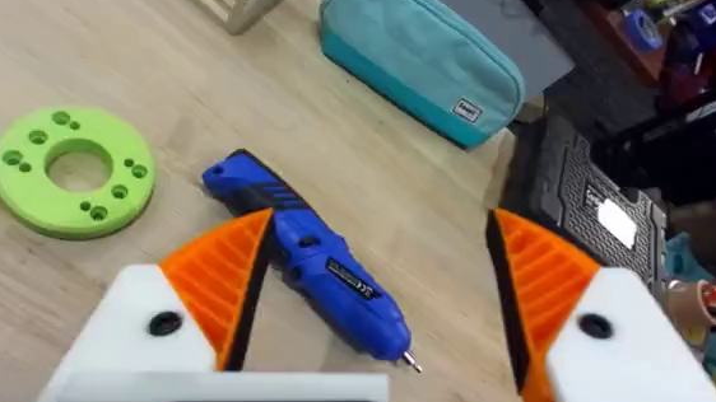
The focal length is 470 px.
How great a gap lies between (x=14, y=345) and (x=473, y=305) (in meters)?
0.362

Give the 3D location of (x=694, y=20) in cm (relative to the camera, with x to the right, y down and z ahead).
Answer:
(233.9, -125.4, 314.7)

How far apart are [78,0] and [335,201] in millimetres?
256

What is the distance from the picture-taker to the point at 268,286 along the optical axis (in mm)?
359

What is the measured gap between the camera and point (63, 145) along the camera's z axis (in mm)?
307

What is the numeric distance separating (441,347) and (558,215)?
0.188 metres

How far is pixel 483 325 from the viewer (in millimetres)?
457

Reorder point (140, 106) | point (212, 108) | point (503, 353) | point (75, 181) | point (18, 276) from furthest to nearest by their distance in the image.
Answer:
1. point (503, 353)
2. point (212, 108)
3. point (140, 106)
4. point (75, 181)
5. point (18, 276)

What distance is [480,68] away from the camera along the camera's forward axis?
468mm

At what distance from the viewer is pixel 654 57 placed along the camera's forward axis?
1219 mm

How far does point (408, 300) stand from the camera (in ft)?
1.382

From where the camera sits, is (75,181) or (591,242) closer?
(75,181)

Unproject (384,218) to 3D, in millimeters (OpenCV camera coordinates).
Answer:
(25, 16, 439)

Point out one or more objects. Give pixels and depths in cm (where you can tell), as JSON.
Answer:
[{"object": "blue screwdriver", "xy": [308, 260], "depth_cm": 34.2}, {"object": "green ring", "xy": [74, 169]}]

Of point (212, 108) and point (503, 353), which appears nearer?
point (212, 108)

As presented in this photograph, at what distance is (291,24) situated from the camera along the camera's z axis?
1.527 feet

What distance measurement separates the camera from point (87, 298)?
297mm
